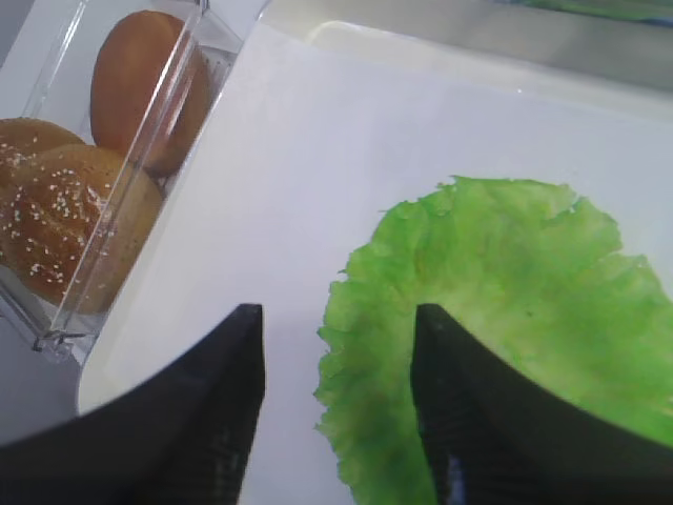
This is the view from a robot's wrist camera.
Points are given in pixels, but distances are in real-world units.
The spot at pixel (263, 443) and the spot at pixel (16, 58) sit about 46 centimeters from each other.
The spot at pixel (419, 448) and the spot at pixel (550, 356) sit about 5 centimeters from each other.
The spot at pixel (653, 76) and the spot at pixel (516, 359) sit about 10 centimeters from each other.
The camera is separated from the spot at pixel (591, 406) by 14 centimeters.
